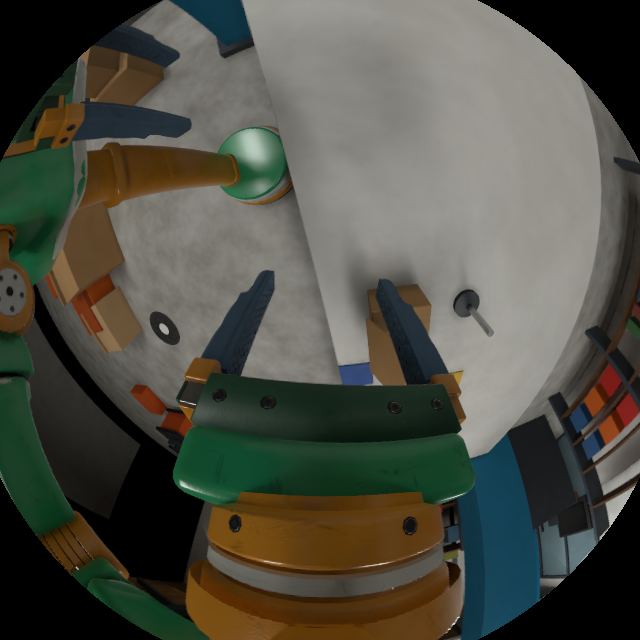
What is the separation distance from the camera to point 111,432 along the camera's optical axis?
490.4 cm

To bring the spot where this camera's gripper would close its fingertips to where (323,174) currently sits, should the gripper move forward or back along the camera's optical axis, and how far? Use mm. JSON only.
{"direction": "forward", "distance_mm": 151}

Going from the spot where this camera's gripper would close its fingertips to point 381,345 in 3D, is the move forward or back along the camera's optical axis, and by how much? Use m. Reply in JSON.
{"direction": "forward", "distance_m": 0.165}

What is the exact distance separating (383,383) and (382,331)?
0.396 ft

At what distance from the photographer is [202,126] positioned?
28.46 inches

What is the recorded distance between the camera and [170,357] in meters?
1.820

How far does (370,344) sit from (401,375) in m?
0.088

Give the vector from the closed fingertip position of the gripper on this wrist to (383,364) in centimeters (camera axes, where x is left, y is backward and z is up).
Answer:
(-10.3, -18.2, -10.4)

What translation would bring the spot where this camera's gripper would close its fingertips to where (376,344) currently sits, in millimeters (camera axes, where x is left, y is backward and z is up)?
(-89, -181, -69)

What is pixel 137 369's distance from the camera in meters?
2.114

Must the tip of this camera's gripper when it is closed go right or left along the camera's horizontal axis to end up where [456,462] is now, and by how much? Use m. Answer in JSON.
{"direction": "right", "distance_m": 0.032}

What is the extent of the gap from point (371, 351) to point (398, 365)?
0.273 feet

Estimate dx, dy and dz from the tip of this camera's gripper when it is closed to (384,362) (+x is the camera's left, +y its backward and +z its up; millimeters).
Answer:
(-102, -176, -99)

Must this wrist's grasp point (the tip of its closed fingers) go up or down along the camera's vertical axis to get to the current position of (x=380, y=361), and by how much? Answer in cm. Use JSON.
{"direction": "down", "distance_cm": 10.0}

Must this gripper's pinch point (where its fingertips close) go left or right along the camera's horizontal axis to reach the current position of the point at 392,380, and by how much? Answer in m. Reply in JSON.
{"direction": "right", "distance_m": 0.116}

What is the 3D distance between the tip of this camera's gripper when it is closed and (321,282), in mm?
276

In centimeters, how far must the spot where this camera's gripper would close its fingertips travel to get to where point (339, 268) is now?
26.4

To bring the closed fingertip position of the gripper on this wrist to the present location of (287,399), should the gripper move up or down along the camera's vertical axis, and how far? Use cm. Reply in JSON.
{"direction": "down", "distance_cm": 5.1}

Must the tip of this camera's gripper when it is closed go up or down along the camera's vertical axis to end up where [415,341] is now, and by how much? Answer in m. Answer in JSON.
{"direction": "down", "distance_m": 0.039}

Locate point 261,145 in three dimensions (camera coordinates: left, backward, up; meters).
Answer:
(0.246, -0.673, 0.735)
